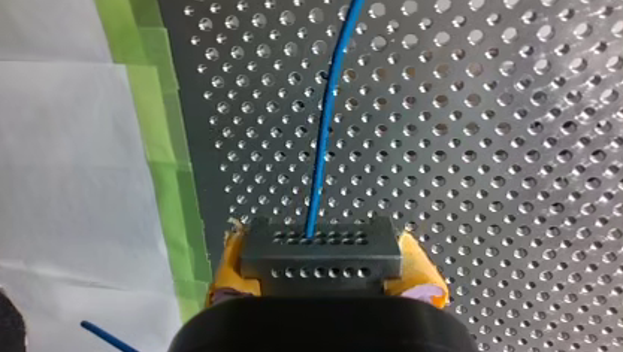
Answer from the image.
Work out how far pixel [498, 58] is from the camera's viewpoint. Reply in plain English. Along the camera's viewing axis, pixel [498, 58] is 286 mm out.
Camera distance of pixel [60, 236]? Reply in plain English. Pixel [60, 236] sits 480 mm from the camera.
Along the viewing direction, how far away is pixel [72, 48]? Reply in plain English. Looking through the camera, pixel [72, 48] is about 356 mm away.
